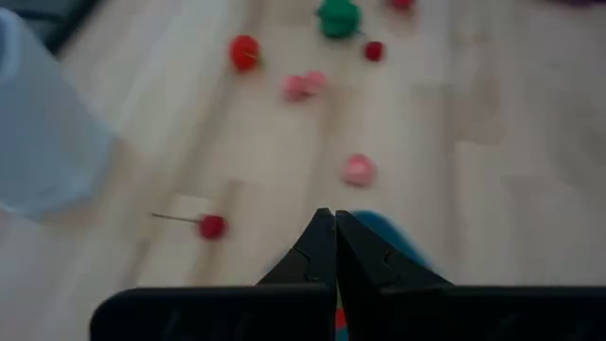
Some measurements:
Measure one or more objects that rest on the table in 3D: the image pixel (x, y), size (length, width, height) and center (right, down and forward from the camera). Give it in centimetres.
- pink ball: [358, 170], [2.9, 2.7, 1.7], [5.3, 0.0, 29.6] cm
- pink ball: [293, 86], [2.4, 1.5, 2.4], [-1.0, -9.1, 34.8] cm
- pink ball: [314, 80], [2.4, 2.1, 2.0], [1.4, -9.7, 35.1] cm

